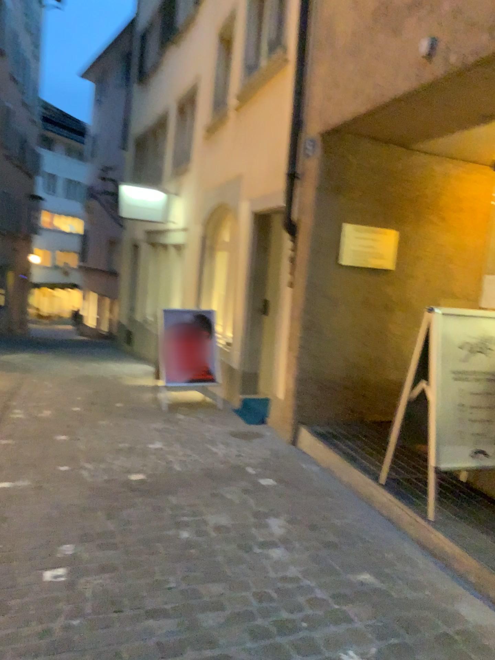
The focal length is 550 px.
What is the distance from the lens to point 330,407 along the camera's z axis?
15.3 ft

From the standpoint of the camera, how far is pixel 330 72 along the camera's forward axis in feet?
14.0

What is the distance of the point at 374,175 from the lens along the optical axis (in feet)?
14.9

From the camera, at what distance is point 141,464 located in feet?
12.9

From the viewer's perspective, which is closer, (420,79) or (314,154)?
(420,79)

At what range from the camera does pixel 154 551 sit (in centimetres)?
268

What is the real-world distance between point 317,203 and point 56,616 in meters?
3.33

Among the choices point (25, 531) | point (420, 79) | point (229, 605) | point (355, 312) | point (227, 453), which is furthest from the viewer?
point (355, 312)

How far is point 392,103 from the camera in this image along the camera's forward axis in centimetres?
344

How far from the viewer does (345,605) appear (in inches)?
91.0

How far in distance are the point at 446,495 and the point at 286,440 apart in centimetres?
164

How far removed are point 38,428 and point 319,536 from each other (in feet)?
9.17

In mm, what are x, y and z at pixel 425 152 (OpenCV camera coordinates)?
(1510, -1440, 4652)

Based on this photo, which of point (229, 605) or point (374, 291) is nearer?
point (229, 605)

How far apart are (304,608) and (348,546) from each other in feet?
2.04

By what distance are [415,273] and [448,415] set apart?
2026 mm

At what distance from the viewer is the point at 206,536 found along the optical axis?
113 inches

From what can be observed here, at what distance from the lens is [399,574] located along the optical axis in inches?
102

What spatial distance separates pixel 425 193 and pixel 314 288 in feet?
4.45

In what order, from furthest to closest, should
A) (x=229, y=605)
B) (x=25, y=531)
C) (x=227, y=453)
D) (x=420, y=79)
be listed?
(x=227, y=453), (x=420, y=79), (x=25, y=531), (x=229, y=605)

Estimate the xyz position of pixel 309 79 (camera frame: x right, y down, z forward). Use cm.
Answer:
(52, -201, 457)

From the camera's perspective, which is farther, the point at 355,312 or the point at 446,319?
the point at 355,312

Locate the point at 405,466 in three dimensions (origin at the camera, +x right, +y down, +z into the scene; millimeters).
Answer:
(1068, 971, 3719)
